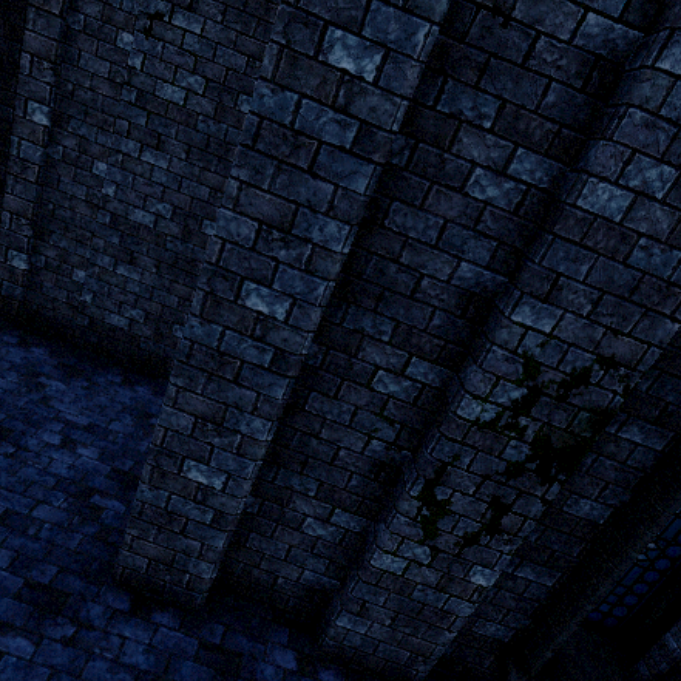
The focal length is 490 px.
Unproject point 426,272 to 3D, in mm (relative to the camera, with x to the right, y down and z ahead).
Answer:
(571, -456, 3362)

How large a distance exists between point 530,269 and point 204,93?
14.9 ft

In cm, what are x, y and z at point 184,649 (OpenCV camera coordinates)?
(-127, 250, 396)

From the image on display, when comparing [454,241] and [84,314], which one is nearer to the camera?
[454,241]

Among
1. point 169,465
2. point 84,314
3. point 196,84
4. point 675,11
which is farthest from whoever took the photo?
point 84,314

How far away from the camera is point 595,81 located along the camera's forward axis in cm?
291

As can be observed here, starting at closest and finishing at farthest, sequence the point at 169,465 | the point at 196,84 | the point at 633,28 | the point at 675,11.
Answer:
the point at 675,11
the point at 633,28
the point at 169,465
the point at 196,84

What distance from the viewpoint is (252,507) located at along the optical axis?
4172 mm

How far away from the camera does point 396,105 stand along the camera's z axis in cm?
272

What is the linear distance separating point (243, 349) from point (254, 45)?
4.06m

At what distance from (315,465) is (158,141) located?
14.6 feet

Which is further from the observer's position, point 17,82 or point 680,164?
point 17,82

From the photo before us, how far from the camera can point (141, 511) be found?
12.7ft

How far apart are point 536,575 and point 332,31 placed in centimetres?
433

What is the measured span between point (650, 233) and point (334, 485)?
9.17ft

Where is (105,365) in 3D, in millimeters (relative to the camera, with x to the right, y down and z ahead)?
(-3368, 357, 6871)

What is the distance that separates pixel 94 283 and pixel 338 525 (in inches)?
188

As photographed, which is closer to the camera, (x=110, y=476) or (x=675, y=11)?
(x=675, y=11)

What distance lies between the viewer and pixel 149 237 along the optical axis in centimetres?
636

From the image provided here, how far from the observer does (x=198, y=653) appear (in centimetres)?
397

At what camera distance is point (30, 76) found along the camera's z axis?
5.62 m

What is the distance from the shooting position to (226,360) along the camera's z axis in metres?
3.34

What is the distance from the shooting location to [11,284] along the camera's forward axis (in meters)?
6.60
